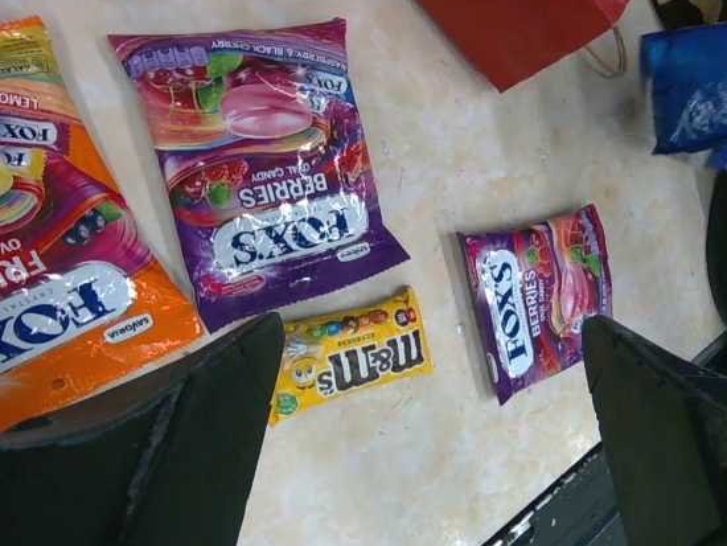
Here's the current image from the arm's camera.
**Question:** Looking at the purple packet at [254, 119], how wide is it?
**Answer:** 12.0 centimetres

**Question:** Please tell me the depth of the red paper bag at [518, 7] as seen from the camera.
**Answer:** 32.9 centimetres

